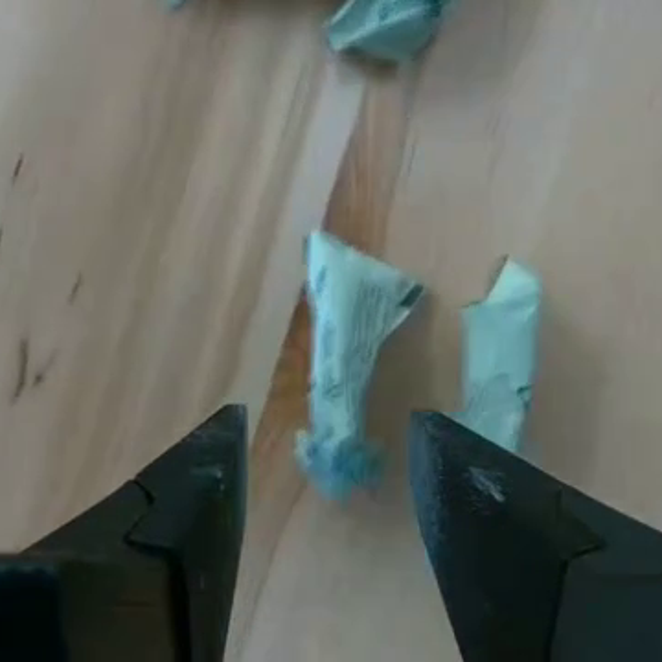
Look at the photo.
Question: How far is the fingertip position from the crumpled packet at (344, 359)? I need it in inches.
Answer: 0.6 inches

